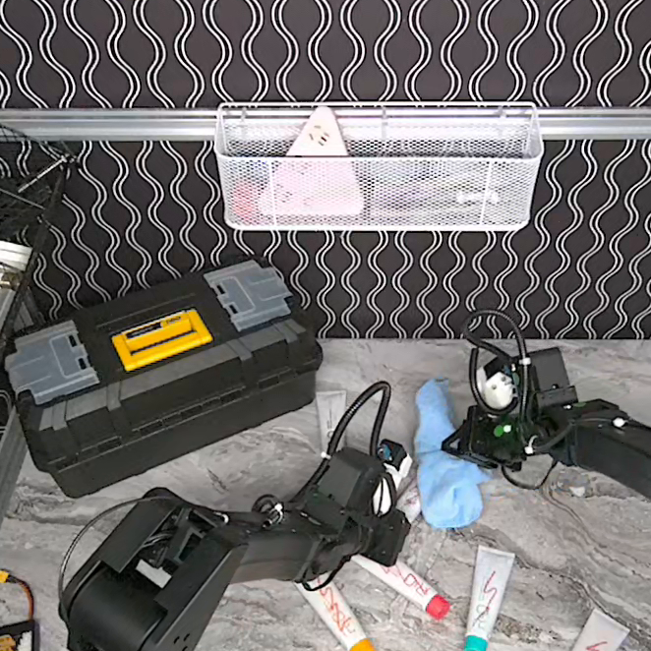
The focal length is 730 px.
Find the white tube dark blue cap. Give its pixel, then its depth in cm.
(603, 633), 91.0 cm
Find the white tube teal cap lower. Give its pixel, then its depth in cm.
(493, 566), 96.2 cm
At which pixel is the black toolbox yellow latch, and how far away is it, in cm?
(154, 380), 96.3 cm
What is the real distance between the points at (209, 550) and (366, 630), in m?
0.416
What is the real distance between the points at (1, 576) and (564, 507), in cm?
76.0
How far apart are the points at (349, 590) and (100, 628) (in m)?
0.465
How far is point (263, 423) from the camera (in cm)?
111.6
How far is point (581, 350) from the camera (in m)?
1.225
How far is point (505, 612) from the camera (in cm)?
93.1
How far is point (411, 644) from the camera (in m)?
0.907
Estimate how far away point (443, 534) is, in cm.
100.4
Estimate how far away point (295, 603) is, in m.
0.937
